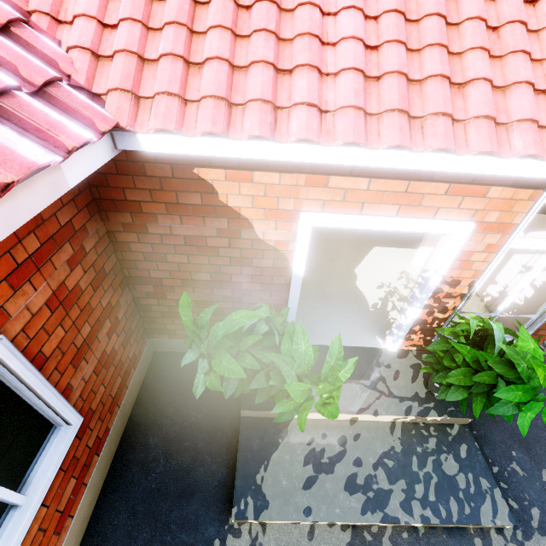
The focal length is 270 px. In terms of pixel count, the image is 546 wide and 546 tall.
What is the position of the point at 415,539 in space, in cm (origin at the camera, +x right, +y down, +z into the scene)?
(149, 279, 286)

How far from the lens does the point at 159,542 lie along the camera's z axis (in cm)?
273

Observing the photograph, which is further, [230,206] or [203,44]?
[230,206]

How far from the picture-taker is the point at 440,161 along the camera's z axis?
209 centimetres

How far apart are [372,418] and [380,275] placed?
2835 millimetres

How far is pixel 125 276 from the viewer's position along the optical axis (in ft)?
10.8

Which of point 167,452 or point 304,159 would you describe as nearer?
point 304,159

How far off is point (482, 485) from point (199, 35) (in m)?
5.30

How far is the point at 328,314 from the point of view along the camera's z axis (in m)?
4.67

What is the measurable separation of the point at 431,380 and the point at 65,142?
174 inches

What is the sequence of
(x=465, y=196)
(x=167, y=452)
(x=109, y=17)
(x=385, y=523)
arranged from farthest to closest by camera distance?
(x=167, y=452) > (x=385, y=523) > (x=465, y=196) > (x=109, y=17)

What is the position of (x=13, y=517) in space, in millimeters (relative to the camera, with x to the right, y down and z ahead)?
(-1854, 1744, 1948)

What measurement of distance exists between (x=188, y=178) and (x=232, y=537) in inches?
141

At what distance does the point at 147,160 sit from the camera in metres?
2.38

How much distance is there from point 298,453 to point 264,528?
0.76 meters

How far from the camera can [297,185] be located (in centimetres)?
252

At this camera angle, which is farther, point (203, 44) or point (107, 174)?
point (107, 174)

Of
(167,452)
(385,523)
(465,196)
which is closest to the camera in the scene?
(465,196)

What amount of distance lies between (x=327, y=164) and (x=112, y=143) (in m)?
1.70

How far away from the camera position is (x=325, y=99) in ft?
6.72

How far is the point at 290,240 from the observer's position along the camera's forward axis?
2918 mm

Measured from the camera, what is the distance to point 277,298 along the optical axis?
11.5 feet

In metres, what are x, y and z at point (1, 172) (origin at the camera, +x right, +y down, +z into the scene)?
(-1.14, -0.42, 1.15)
